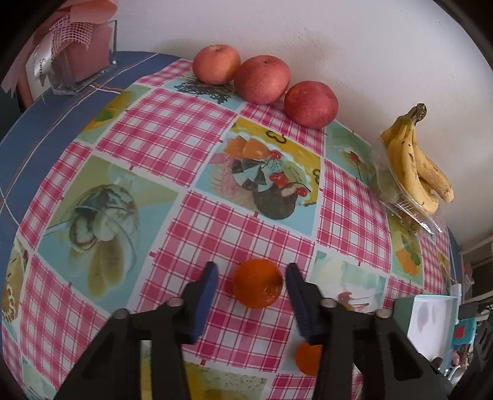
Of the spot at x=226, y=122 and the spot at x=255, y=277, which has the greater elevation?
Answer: spot at x=255, y=277
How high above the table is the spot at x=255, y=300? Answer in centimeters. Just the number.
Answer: 2.1
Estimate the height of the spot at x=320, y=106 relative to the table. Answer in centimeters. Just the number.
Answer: 3.8
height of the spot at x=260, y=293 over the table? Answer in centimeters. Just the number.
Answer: 2.5
